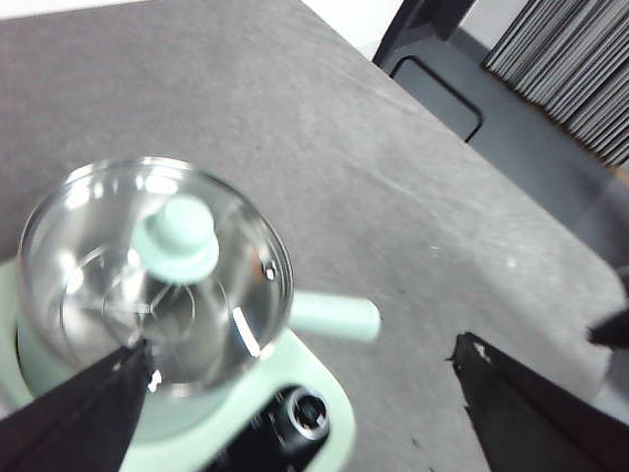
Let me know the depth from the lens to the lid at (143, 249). It's roughly 28 cm from the lens.
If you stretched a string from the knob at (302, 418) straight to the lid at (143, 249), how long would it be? Just about 17 cm.
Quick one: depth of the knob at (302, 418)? Approximately 35 cm.
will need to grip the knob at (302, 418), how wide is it 4 cm, roughly.
